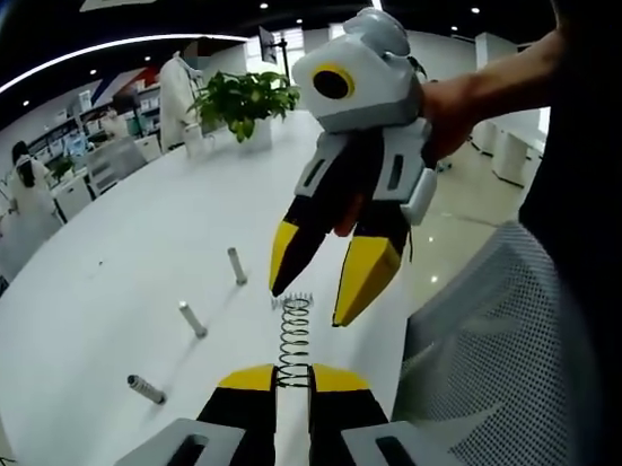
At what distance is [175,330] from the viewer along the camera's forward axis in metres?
0.253

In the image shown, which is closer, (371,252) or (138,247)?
(371,252)

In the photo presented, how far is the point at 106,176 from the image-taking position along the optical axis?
191.3cm

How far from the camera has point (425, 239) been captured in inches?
65.77

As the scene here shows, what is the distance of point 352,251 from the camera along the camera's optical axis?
0.396 ft

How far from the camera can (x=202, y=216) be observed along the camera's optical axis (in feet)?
1.577

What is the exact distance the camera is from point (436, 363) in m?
0.195

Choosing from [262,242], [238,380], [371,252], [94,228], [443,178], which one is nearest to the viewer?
[238,380]

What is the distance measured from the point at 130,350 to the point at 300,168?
0.584 metres

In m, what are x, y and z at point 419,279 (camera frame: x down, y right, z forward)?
(0.275, 0.683, 1.371)

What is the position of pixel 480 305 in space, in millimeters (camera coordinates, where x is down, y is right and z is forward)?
(60, 154, 169)

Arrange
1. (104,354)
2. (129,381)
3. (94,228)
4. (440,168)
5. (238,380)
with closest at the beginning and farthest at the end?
(238,380)
(129,381)
(104,354)
(94,228)
(440,168)

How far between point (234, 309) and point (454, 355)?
261 mm

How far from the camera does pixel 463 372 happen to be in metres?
0.158

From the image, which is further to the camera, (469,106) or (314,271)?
(314,271)

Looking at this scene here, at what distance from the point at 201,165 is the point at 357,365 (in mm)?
834

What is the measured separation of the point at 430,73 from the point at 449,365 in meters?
5.327

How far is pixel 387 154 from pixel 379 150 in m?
0.022

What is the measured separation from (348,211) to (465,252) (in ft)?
5.811

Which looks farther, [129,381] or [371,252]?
[129,381]

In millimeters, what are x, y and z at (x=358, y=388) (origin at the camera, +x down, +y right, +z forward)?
(57, 18, 73)

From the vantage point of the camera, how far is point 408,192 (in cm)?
11.8

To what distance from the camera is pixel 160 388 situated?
0.608 feet
